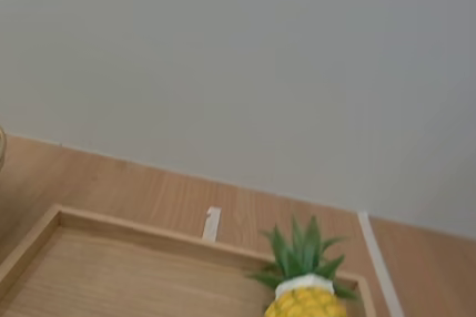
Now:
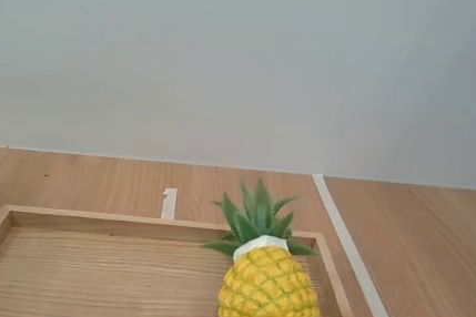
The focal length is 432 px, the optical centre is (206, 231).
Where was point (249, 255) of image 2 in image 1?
[294, 293]
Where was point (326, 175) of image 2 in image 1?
[371, 215]
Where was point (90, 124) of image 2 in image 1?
[143, 134]
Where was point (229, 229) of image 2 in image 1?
[272, 261]
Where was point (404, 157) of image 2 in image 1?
[454, 208]
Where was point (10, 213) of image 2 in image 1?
[58, 213]
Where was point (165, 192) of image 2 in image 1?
[209, 211]
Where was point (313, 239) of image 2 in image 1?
[355, 283]
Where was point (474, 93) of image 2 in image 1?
out of view
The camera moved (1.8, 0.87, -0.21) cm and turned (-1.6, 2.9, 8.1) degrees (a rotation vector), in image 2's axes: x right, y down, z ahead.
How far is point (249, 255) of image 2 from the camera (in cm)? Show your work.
In image 1: (294, 293)
Lens distortion: small
Without the rotation = (294, 293) rotated by (1.6, -2.9, -8.1) degrees = (278, 269)
Shift in x = 278 - 249 = 29 px
Pixels from centre = 278 - 206 = 72 px
Depth = (focal length * move right - pixels from centre * move ahead) / shift = (432 * 1.8 - 72 * (-0.21)) / 29 = (777.6 - (-15.12)) / 29 = 792.72 / 29 = 27.3 cm
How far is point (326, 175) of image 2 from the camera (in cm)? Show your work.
In image 1: (371, 215)
Lens distortion: small
Without the rotation = (371, 215) rotated by (1.6, -2.9, -8.1) degrees = (342, 182)
Shift in x = 342 - 326 = 16 px
Pixels from centre = 342 - 206 = 136 px
Depth = (focal length * move right - pixels from centre * move ahead) / shift = (432 * 1.8 - 136 * (-0.21)) / 16 = (777.6 - (-28.56)) / 16 = 806.16 / 16 = 50.4 cm
